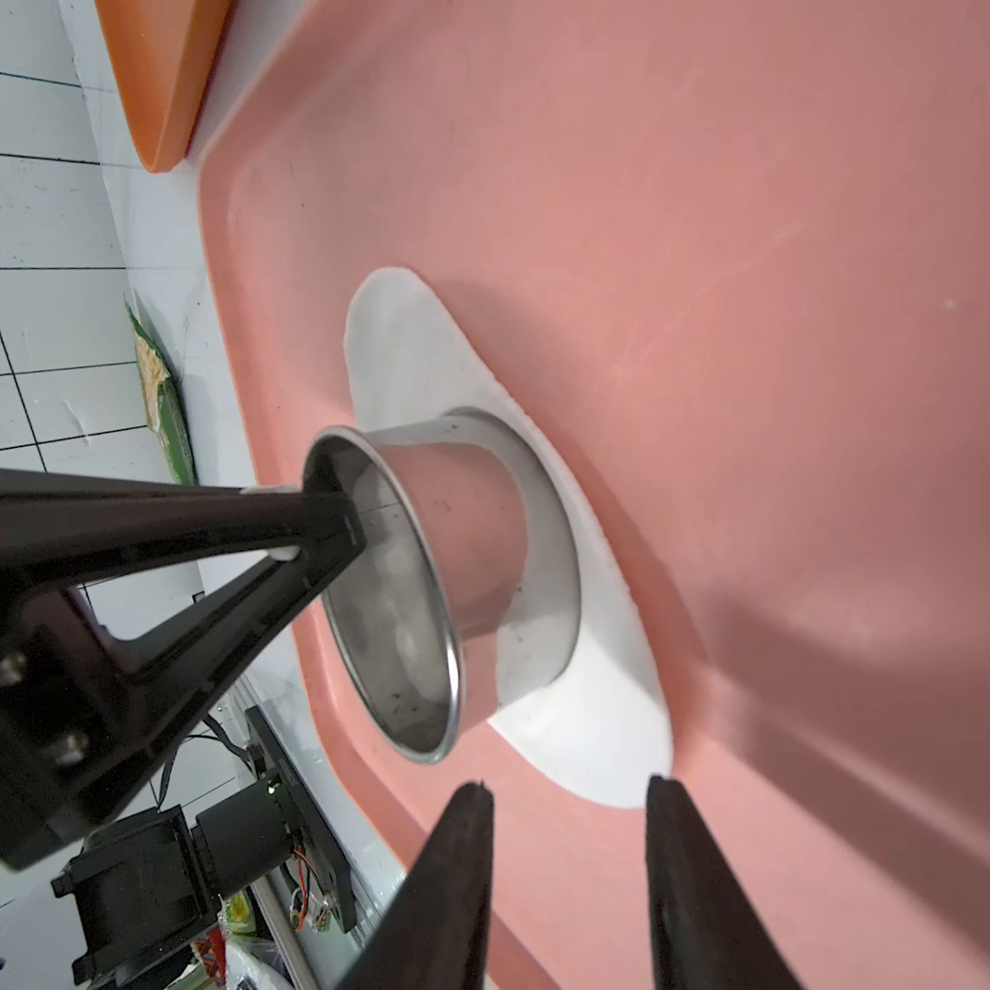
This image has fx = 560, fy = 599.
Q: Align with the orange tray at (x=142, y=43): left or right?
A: left
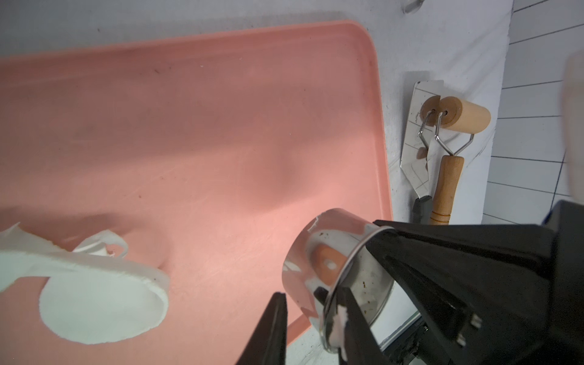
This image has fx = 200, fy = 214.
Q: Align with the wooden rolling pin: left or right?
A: right
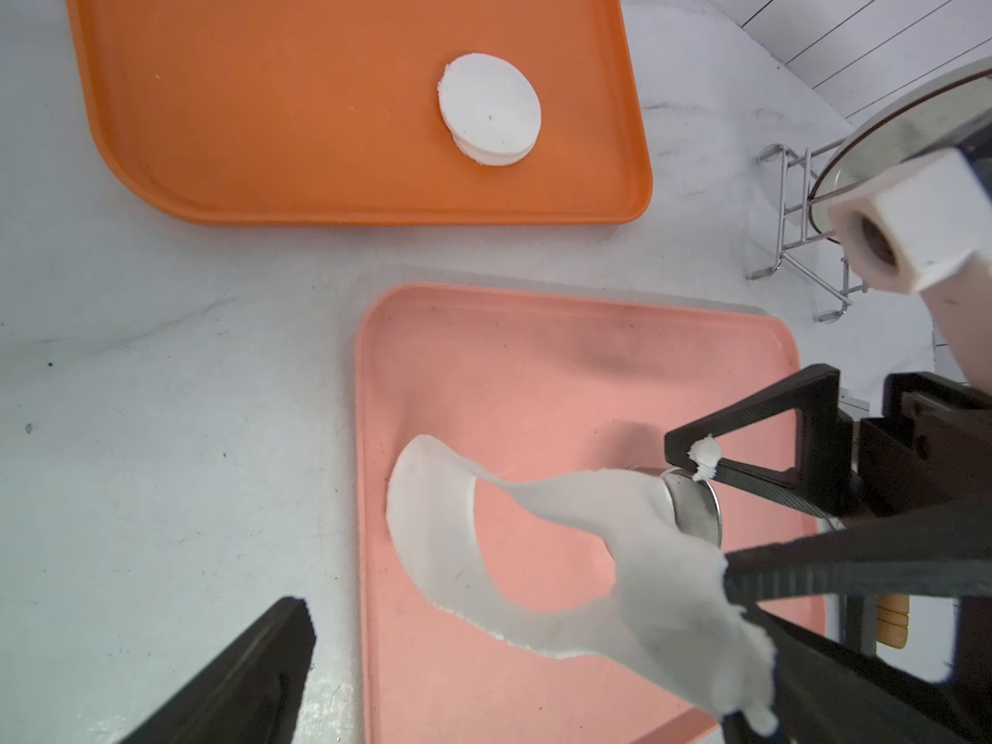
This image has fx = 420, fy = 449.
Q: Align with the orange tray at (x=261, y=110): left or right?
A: left
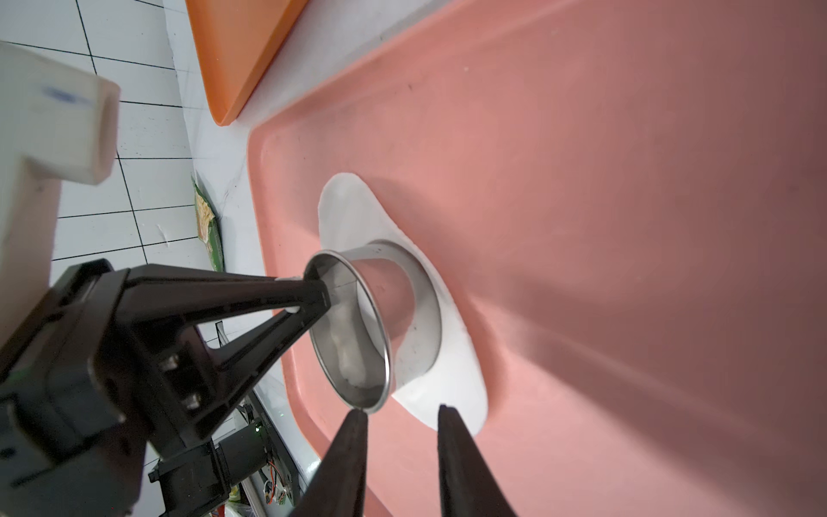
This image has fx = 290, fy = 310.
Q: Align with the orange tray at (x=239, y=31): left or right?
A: left
